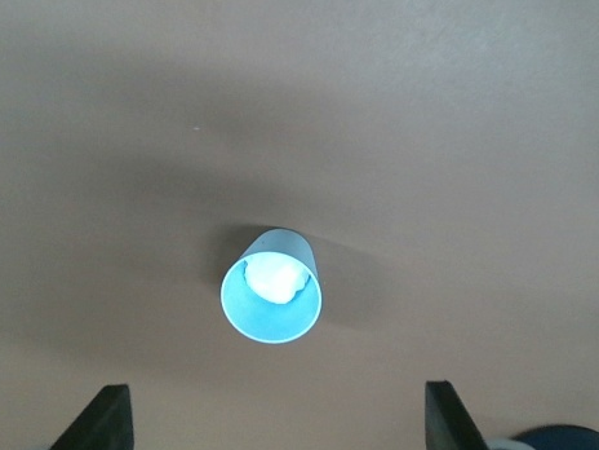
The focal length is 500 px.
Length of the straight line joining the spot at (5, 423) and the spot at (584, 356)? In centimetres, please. roughly 59.2 centimetres
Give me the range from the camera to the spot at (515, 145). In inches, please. Roughly 15.8 inches.
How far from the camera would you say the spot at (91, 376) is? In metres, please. It's about 0.515 metres away.
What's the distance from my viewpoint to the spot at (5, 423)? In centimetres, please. About 54.4 centimetres from the camera.
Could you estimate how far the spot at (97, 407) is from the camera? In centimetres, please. The camera is 13.5 centimetres from the spot at (97, 407).
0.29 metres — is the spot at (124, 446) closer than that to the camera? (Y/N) Y
